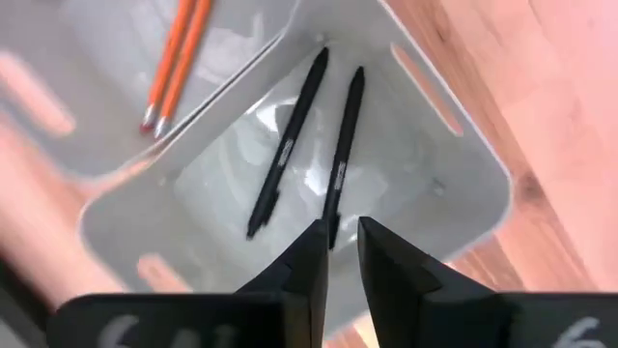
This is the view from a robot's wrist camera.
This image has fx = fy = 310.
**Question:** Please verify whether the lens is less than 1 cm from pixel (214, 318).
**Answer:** no

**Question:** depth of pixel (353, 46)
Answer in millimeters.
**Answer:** 203 mm

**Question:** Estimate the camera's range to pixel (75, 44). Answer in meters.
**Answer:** 0.219 m

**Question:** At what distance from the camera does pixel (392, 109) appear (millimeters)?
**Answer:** 212 mm

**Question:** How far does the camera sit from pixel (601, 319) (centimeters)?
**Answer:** 3.5 cm

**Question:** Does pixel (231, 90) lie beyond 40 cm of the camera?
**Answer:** no

